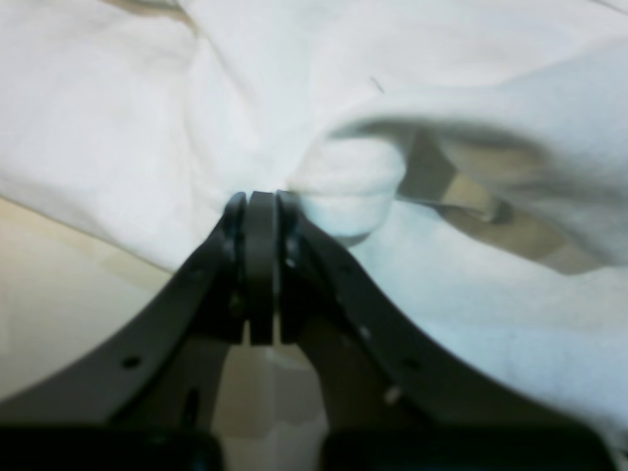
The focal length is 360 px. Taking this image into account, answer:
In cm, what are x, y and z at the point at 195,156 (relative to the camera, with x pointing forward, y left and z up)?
(13.1, 4.4, 2.9)

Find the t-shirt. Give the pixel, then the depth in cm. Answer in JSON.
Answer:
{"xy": [69, 131], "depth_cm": 13.7}

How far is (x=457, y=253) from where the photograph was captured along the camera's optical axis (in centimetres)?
13.4

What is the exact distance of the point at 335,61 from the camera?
129 millimetres

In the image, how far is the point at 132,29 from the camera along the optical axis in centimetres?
14.2

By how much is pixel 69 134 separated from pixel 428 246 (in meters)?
0.15

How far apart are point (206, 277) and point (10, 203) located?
121mm

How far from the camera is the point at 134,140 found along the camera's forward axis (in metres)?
0.14

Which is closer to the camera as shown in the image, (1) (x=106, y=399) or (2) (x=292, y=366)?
(1) (x=106, y=399)

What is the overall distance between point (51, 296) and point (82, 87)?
0.282ft

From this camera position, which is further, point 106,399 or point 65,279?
point 65,279

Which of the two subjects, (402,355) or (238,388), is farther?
(238,388)

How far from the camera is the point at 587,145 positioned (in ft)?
0.32

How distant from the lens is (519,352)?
134 millimetres

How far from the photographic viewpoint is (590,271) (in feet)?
0.44

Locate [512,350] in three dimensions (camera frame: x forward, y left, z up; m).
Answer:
(0.134, -0.072, -0.042)

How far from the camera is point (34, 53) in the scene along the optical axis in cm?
14.2

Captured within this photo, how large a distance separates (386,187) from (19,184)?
141 millimetres
